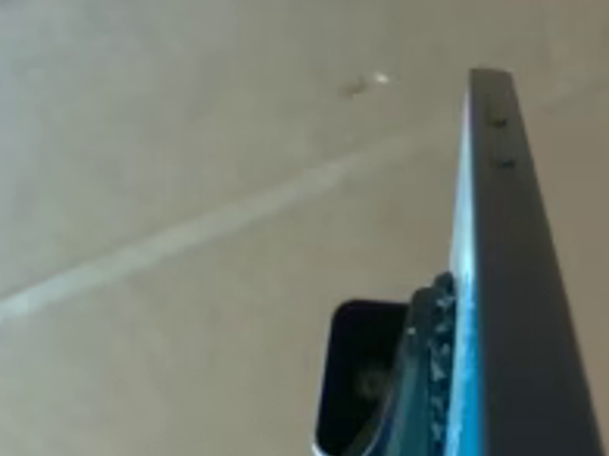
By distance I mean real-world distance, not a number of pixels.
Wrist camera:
Say how far the point at (292, 451) is from the point at (17, 198).
Answer: about 22.2cm
depth of the point at (263, 298)
Answer: about 55.2cm
How far is the point at (292, 451) from me, looking through this camera?
Answer: about 61.8cm
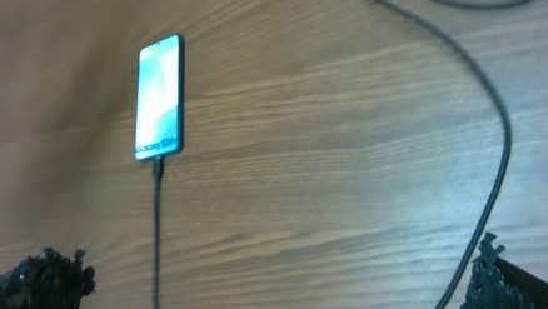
Say how far the point at (372, 302) is from the point at (249, 40).
Answer: about 30.1cm
depth of the point at (172, 25)
Answer: about 53.8cm
How far is the point at (372, 302) from me, looking through this camera?
Answer: about 34.3cm
